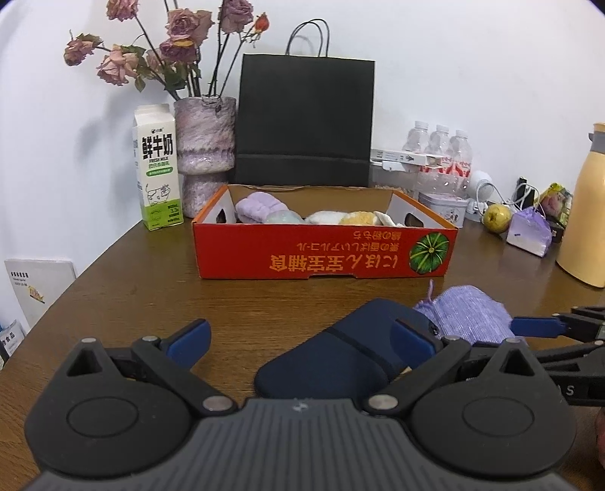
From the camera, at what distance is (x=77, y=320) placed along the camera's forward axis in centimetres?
23.0

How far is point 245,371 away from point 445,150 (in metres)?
0.68

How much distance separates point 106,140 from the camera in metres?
0.54

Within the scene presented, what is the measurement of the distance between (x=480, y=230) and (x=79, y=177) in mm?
1024

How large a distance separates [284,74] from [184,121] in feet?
0.66

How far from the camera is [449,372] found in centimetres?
7.2

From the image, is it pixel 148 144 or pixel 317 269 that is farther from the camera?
pixel 148 144

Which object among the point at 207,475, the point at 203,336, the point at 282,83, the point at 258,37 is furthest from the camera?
the point at 282,83

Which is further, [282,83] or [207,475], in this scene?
[282,83]

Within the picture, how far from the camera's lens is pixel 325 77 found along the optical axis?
1.472 feet

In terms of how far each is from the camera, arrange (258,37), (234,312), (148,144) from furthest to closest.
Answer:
(148,144)
(258,37)
(234,312)

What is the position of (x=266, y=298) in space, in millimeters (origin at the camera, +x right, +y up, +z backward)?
(-38, -50, -301)

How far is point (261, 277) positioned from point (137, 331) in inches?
6.10

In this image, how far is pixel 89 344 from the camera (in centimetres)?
7.5

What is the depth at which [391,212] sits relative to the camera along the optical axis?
528mm

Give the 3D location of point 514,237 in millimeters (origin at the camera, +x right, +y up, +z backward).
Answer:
(456, 31, -477)

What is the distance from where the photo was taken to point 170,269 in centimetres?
34.7

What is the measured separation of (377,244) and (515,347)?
0.25m

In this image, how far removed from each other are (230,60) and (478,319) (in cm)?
64.5

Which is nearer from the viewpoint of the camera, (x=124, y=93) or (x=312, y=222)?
(x=312, y=222)

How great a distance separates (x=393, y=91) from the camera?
56.1 centimetres

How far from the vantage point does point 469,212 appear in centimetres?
65.0

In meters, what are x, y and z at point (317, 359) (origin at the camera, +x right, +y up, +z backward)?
(0.011, -0.074, -0.183)
